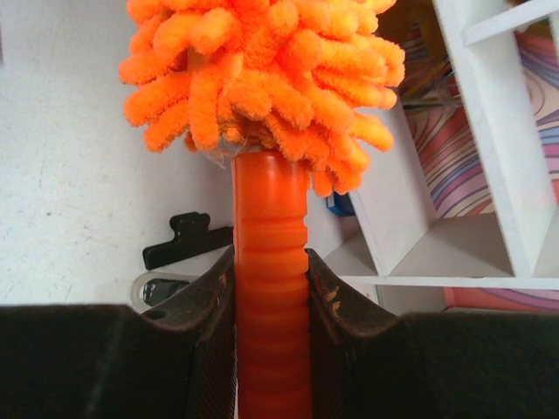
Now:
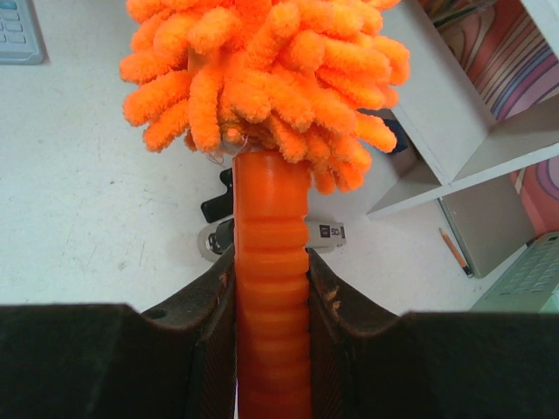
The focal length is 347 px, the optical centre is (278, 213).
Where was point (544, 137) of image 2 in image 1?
[473, 263]
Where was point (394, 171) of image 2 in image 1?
[339, 232]
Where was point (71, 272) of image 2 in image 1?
out of view
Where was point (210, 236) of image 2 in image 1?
[147, 284]
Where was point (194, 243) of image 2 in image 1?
[127, 290]
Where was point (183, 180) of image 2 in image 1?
[130, 220]
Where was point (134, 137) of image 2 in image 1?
[85, 166]
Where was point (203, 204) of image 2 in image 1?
[145, 249]
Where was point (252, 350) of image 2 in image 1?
moved
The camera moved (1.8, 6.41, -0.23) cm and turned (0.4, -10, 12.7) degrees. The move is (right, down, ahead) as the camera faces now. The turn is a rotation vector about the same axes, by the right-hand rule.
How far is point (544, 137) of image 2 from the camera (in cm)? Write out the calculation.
Match in image 1: (473, 263)
Lens distortion: small
Corrected for the turn = (473, 263) rotated by (-0.4, 10, -12.7) degrees = (570, 215)
Disparity in y = 215 - 137 = 78 px
Pixels from centre = 215 - 213 = 2 px
Depth = (focal length * move down - pixels from centre * move ahead) / disparity = (347 * 6.41 - 2 * (-0.23)) / 78 = (2224.27 - (-0.46)) / 78 = 2224.73 / 78 = 28.5 cm
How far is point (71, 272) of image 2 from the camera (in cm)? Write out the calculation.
Match in image 1: out of view, so can't triangulate
Depth: about 26.9 cm
